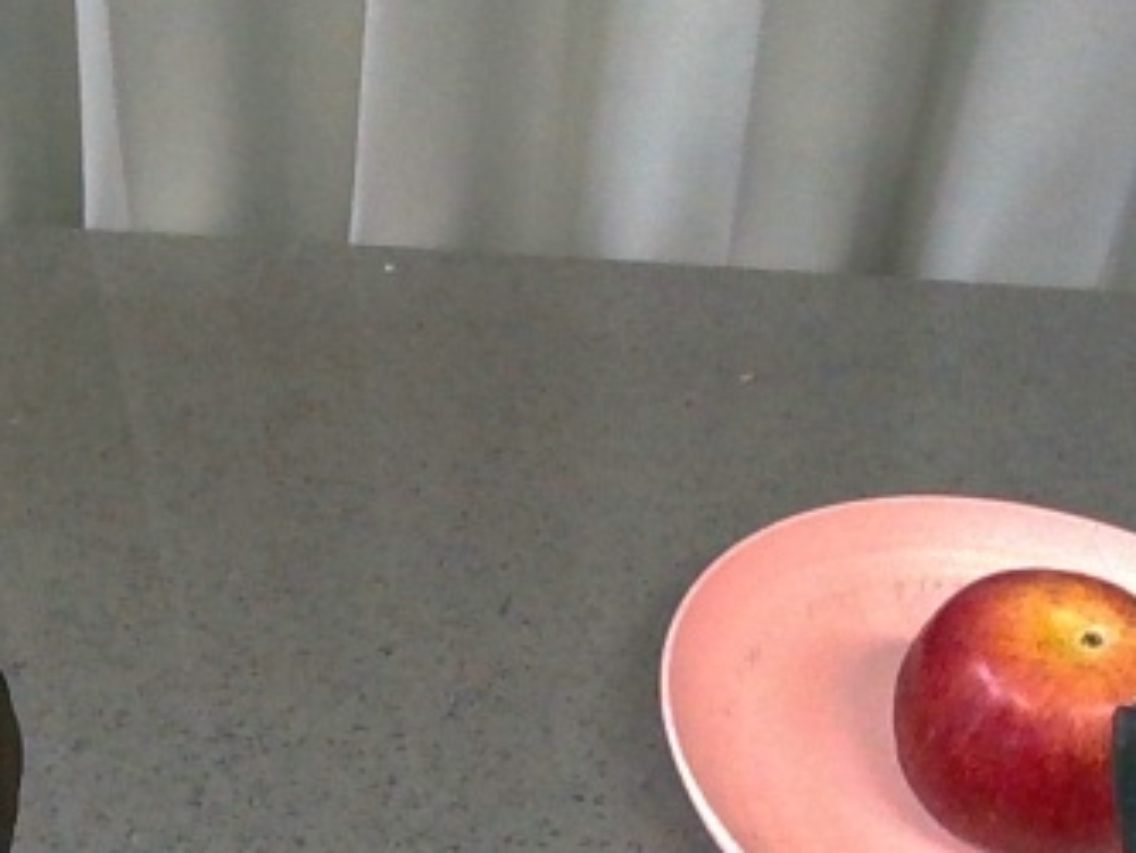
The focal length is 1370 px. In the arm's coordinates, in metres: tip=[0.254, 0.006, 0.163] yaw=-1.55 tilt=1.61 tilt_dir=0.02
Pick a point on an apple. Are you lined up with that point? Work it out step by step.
Apple: at (1028, 701)
Spot straight below the gripper: below the image
Offset right in the image ≈ 0.151 m
Offset up in the image ≈ 0.199 m
Image right, in the arm's axes = (cos(yaw), sin(yaw)) = (cos(-1.55), sin(-1.55)) = (0.021, -1.000)
Image up, in the arm's axes = (-sin(yaw), cos(yaw)) = (1.000, 0.021)
Move = offset right × image right + offset up × image up = 0.151 × (0.021, -1.000) + 0.199 × (1.000, 0.021) = (0.202, -0.147) m
Target = tip + move = (0.254, 0.006) + (0.202, -0.147) = (0.456, -0.141) m
Distance to move = √(0.202² + (-0.147)²) = 0.250 m
Lined up (within 0.02 m)? 0.250 ≥ 0.02, so no
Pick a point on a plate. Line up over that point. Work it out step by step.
Plate: at (840, 765)
Spot straight below the gripper: below the image
Offset right in the image ≈ 0.122 m
Offset up in the image ≈ 0.241 m
Image right, in the arm's axes = (cos(yaw), sin(yaw)) = (cos(-1.55), sin(-1.55)) = (0.021, -1.000)
Image up, in the arm's axes = (-sin(yaw), cos(yaw)) = (1.000, 0.021)
Move = offset right × image right + offset up × image up = 0.122 × (0.021, -1.000) + 0.241 × (1.000, 0.021) = (0.244, -0.117) m
Target = tip + move = (0.254, 0.006) + (0.244, -0.117) = (0.498, -0.111) m
Distance to move = √(0.244² + (-0.117)²) = 0.271 m
Lined up already (within 0.02 m)? 0.271 ≥ 0.02, so no
